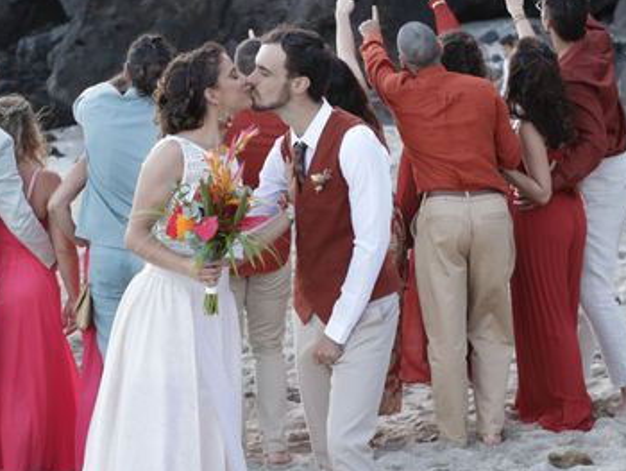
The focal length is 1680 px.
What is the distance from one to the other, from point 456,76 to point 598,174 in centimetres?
100

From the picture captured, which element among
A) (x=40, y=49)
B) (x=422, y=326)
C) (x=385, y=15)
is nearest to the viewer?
(x=422, y=326)

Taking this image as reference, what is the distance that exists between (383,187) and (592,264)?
2.44 m

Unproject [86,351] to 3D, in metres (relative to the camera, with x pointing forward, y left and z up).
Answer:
(6.49, 0.88, -0.45)

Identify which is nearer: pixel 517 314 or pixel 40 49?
pixel 517 314

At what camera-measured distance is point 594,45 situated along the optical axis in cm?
714

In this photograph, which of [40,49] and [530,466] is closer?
[530,466]

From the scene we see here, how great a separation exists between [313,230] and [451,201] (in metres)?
1.66

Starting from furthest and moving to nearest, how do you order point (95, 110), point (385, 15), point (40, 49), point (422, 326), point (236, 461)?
point (40, 49) → point (385, 15) → point (422, 326) → point (95, 110) → point (236, 461)

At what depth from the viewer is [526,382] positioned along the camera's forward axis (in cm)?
720

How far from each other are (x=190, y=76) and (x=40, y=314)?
1887mm

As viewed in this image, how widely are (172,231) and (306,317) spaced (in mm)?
534

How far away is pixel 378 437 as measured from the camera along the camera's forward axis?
23.4 feet

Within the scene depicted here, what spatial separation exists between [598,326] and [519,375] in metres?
0.39

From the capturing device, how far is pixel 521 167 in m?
6.91

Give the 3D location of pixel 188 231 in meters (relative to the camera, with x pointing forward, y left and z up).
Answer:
(4.87, 0.36, 0.01)

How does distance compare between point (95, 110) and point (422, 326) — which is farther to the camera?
point (422, 326)

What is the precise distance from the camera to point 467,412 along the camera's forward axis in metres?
6.96

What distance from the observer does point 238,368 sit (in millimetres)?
5232

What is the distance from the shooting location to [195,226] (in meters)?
4.86

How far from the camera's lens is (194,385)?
5.06 metres

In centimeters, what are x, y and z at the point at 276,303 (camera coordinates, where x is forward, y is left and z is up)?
(688, 15, -28)

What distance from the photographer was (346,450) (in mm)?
4987
